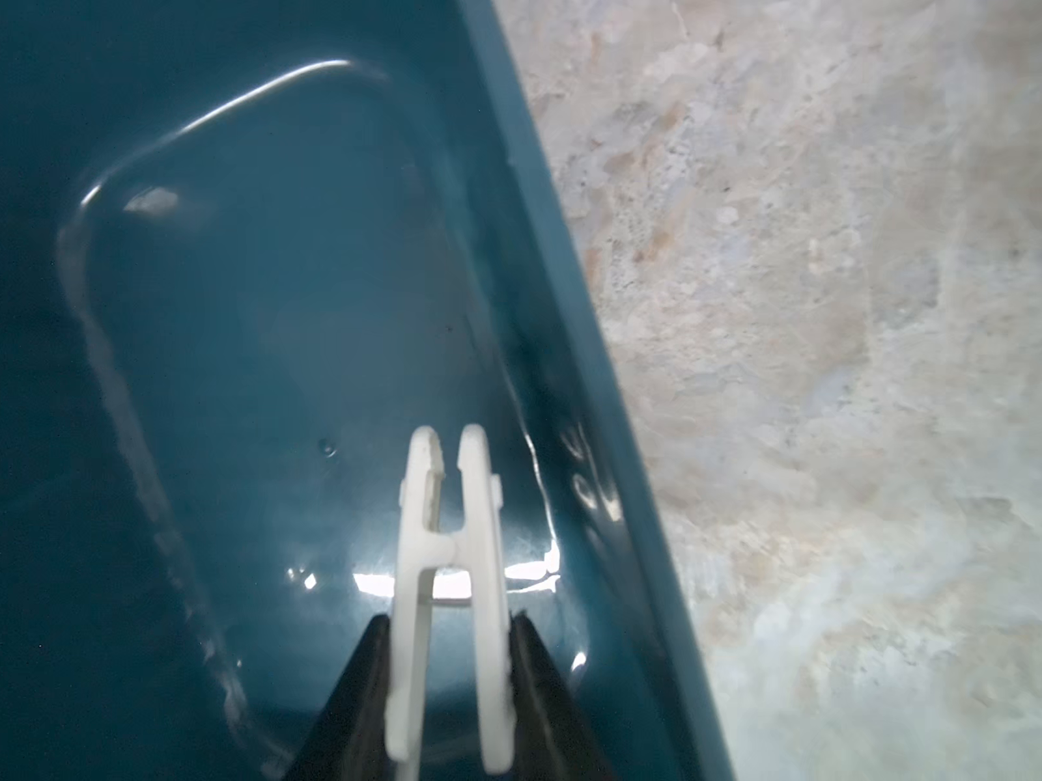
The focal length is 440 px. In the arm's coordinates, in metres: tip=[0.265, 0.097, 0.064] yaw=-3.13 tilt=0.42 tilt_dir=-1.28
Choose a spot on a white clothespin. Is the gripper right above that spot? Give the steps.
White clothespin: at (402, 717)
Where the gripper would land: (481, 544)
Error right in the image: about -0.008 m
Error up in the image: about -0.002 m
Image right, in the arm's axes = (cos(yaw), sin(yaw)) = (cos(-3.13), sin(-3.13)) = (-1.000, -0.012)
Image up, in the arm's axes = (-sin(yaw), cos(yaw)) = (0.012, -1.000)
Move = error right * image right + error up * image up = -0.008 * (-1.000, -0.012) + (-0.002) * (0.012, -1.000) = (0.008, 0.002) m
Goal = tip + move = (0.265, 0.097) + (0.008, 0.002) = (0.273, 0.099) m
Distance to move = sqrt(0.008^2 + 0.002^2) = 0.008 m
Lined up (within 0.02 m)? 0.008 < 0.02, so yes
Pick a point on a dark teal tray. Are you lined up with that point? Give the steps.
Dark teal tray: at (220, 253)
Where the gripper would land: (481, 544)
Error right in the image: about -0.084 m
Error up in the image: about 0.089 m
Image right, in the arm's axes = (cos(yaw), sin(yaw)) = (cos(-3.13), sin(-3.13)) = (-1.000, -0.012)
Image up, in the arm's axes = (-sin(yaw), cos(yaw)) = (0.012, -1.000)
Move = error right * image right + error up * image up = -0.084 * (-1.000, -0.012) + 0.089 * (0.012, -1.000) = (0.085, -0.088) m
Goal = tip + move = (0.265, 0.097) + (0.085, -0.088) = (0.350, 0.009) m
Distance to move = sqrt(0.085^2 + (-0.088)^2) = 0.122 m
Lined up (within 0.02 m)? 0.122 >= 0.02, so no
